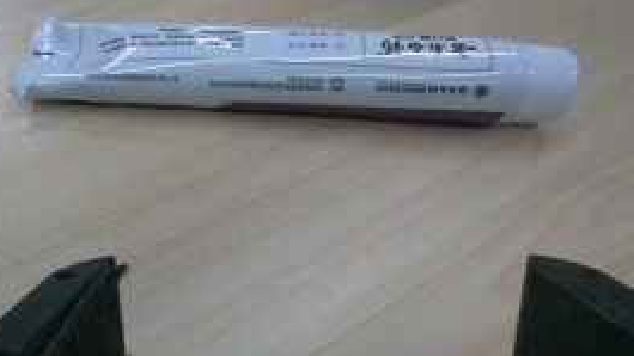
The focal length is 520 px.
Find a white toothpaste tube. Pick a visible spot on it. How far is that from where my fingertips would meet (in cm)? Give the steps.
Where the fingertips would meet: pixel (324, 280), depth: about 11.4 cm
White toothpaste tube: pixel (281, 70), depth: about 18.0 cm
Forward = object depth - fingertip depth = 18.0 - 11.4 = 6.6 cm
Right of the fingertips: about -0.9 cm
Down from the fingertips: about -6.8 cm
Straight-line distance = sqrt(forward^2 + right^2 + down^2) = sqrt(6.6^2 + (-0.9)^2 + (-6.8)^2) = 9.5 cm
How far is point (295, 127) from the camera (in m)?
0.19
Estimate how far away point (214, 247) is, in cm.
15.7
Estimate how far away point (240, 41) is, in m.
0.18
